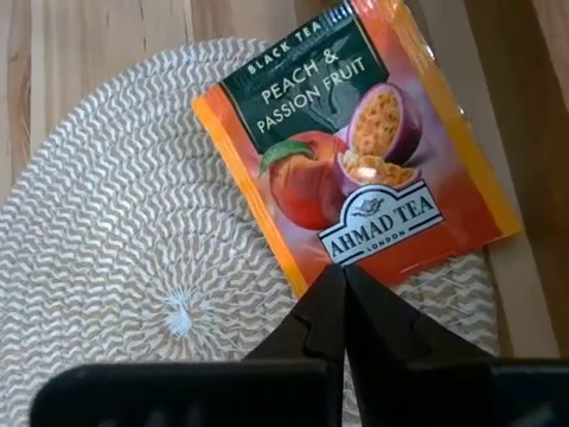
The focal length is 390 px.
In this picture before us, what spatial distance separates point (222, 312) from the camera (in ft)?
0.421

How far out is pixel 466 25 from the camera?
120 millimetres

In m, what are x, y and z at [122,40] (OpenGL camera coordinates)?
(-0.068, 0.073, -0.166)

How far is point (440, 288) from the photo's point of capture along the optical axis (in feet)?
0.353

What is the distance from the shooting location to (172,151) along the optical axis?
145 millimetres

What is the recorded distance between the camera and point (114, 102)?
0.158 meters

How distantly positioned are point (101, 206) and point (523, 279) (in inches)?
5.79

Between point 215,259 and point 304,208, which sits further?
point 215,259

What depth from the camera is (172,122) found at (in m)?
0.147

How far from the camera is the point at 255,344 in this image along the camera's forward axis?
0.403 ft

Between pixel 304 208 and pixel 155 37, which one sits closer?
pixel 304 208

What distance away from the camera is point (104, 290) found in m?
0.145

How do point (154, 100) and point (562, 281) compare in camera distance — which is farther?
point (154, 100)

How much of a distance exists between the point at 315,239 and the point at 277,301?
25mm

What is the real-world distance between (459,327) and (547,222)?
0.128ft

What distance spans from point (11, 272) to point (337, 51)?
154 millimetres

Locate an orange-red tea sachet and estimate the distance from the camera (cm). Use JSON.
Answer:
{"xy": [358, 166], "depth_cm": 10.6}

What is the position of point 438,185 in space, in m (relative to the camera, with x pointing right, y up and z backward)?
(0.042, 0.008, -0.103)
